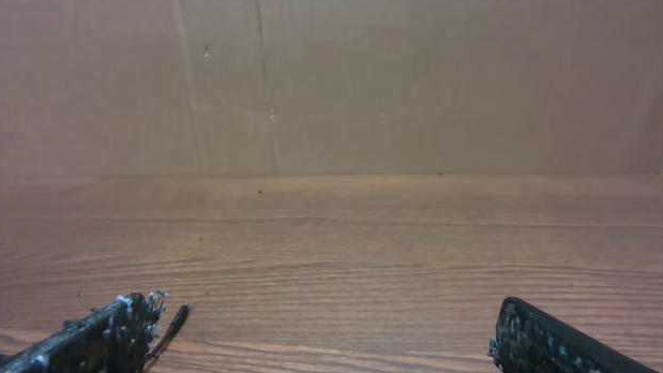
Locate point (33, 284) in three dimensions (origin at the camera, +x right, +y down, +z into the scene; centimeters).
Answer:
(-35.1, 11.6, 40.5)

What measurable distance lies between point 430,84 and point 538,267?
0.32 m

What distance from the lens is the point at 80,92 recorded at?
2.088 feet

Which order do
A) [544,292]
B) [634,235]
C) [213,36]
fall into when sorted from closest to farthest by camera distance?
[544,292]
[634,235]
[213,36]

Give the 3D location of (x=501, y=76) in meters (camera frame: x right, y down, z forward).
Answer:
(0.268, -0.173, 0.546)

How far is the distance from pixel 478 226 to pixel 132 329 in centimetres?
45.1

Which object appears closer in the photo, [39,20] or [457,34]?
[457,34]

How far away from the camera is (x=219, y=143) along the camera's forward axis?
64.7cm

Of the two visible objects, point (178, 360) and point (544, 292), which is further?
point (544, 292)

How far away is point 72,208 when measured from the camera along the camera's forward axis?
22.76 inches

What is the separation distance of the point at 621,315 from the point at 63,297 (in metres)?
0.56

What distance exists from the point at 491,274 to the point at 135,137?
0.65 metres

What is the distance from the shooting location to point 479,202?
1.709 ft

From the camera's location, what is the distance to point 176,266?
421mm

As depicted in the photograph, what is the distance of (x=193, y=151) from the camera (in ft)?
2.17

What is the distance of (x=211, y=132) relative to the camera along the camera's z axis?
64.0 centimetres

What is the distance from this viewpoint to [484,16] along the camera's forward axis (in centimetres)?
51.4

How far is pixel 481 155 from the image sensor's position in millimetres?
602

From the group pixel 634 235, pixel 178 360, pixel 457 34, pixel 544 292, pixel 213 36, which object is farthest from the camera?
pixel 213 36

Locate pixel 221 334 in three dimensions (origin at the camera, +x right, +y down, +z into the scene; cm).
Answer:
(-10.3, 13.8, 32.3)

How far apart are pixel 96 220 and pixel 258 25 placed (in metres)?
0.40

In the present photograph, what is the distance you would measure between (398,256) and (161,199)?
1.355 ft
